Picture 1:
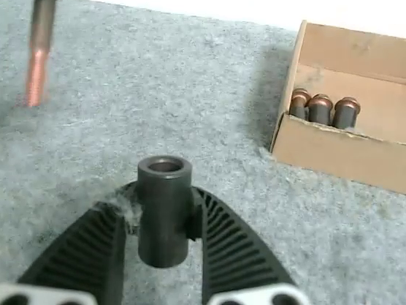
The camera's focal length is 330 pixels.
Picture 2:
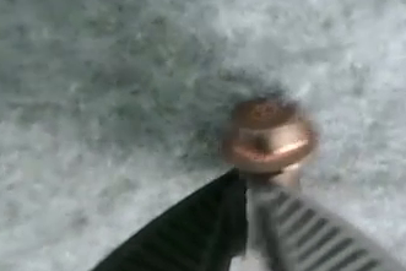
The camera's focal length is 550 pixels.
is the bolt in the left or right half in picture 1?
left
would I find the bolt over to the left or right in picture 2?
right
